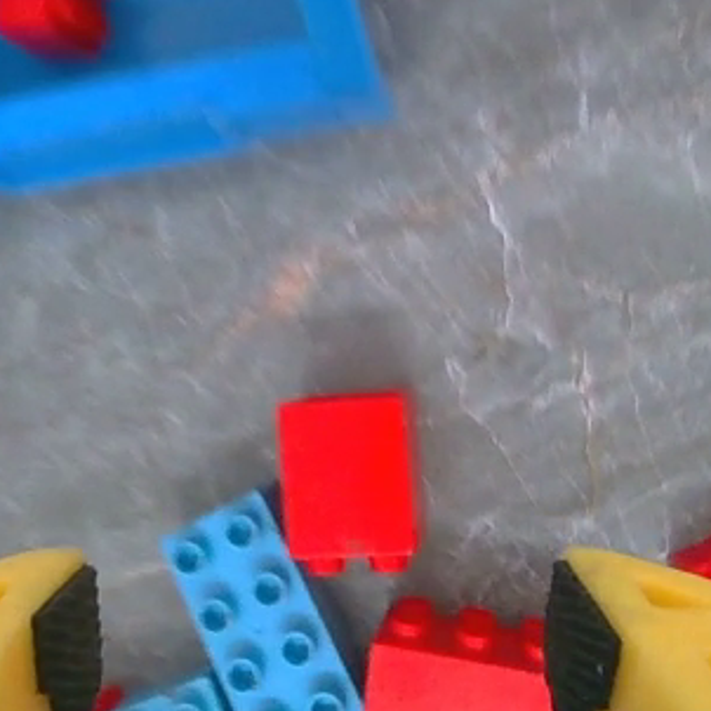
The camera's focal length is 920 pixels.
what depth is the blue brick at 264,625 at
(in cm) ~23.8 centimetres
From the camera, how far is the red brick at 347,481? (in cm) ~22.5 centimetres
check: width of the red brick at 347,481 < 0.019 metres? No
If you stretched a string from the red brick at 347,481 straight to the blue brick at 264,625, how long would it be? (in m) ~0.047 metres
